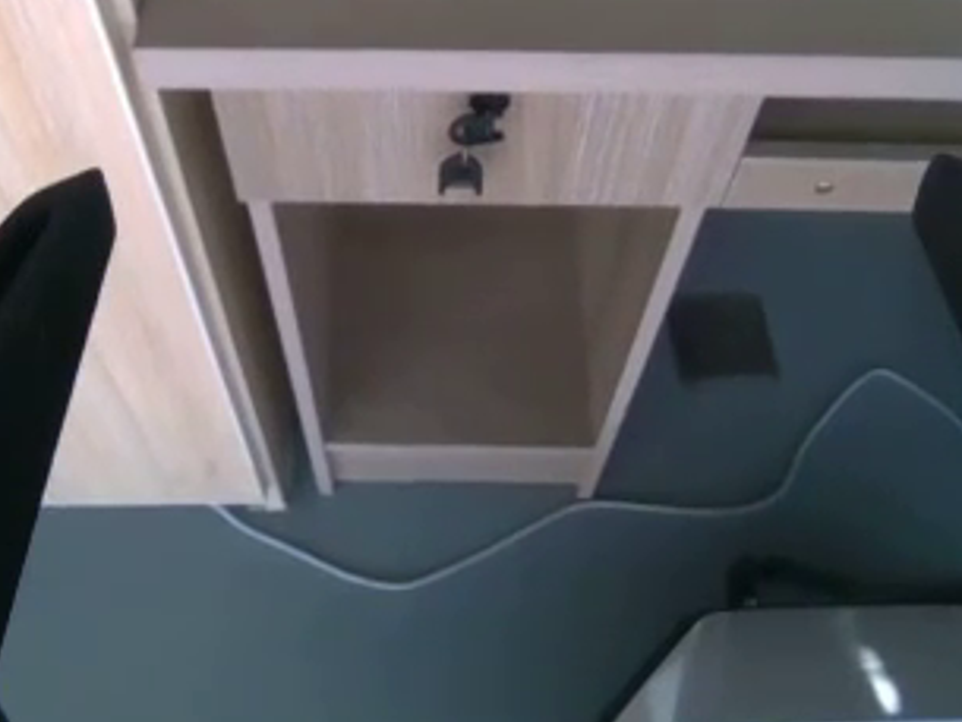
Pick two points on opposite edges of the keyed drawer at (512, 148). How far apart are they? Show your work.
Actual span ≈ 29.2 cm
Edges: (228, 148), (739, 148)
Apparent span = 739 − 228 = 511 px
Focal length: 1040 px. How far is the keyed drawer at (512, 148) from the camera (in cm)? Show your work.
Distance from the camera = focal length × actual span / apparent span = 1040 × 29.2 / 511 = 59.4 cm
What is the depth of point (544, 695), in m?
1.018
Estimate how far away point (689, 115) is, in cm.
56.7
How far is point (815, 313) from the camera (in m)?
1.243
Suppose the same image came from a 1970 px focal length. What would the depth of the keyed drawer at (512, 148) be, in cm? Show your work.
Distance from the camera = focal length × actual span / apparent span = 1970 × 29.2 / 511 = 112.6 cm
